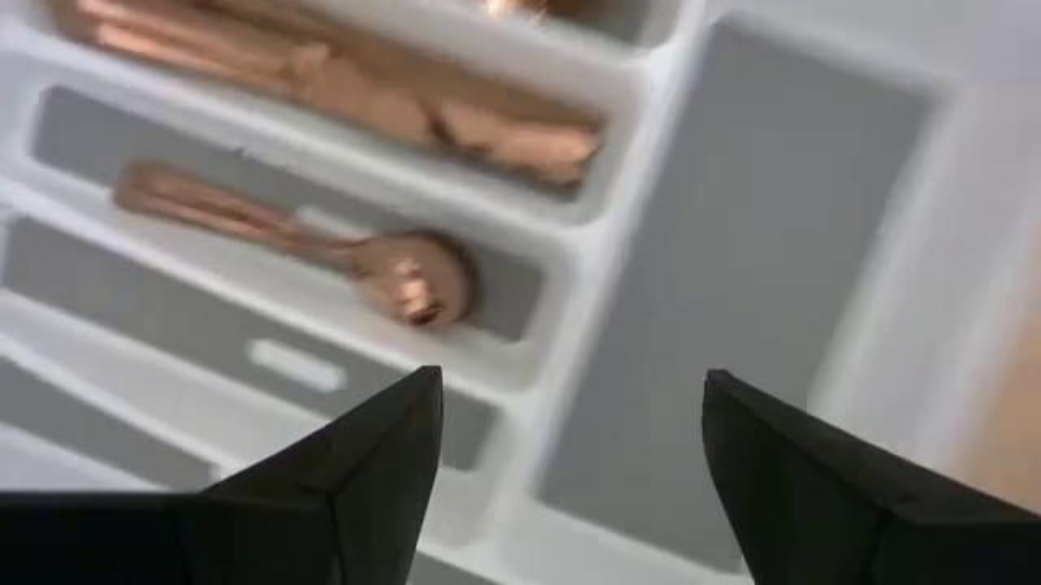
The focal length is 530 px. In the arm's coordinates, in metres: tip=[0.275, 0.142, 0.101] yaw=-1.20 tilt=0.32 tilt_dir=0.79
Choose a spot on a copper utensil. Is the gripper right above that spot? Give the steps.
Copper utensil: pixel (410, 270)
Where the gripper would land: (580, 336)
Offset right in the image ≈ -0.063 m
Offset up in the image ≈ 0.022 m
Image right, in the arm's axes = (cos(yaw), sin(yaw)) = (cos(-1.20), sin(-1.20)) = (0.362, -0.932)
Image up, in the arm's axes = (-sin(yaw), cos(yaw)) = (0.932, 0.362)
Move = offset right · image right + offset up · image up = -0.063 · (0.362, -0.932) + 0.022 · (0.932, 0.362) = (-0.002, 0.067) m
New position = tip + move = (0.275, 0.142) + (-0.002, 0.067) = (0.273, 0.209) m
Length of the move = √((-0.002)² + 0.067²) = 0.067 m
Lined up (within 0.02 m)? 0.067 ≥ 0.02, so no
